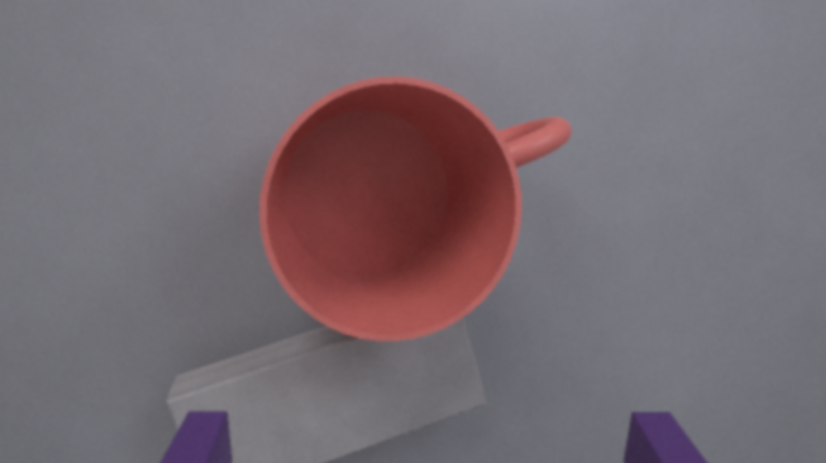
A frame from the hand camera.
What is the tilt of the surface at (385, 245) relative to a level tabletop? ~0°
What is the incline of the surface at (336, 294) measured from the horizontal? ~85°
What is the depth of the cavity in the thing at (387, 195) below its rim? ~67 mm
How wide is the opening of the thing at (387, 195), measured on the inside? ~86 mm
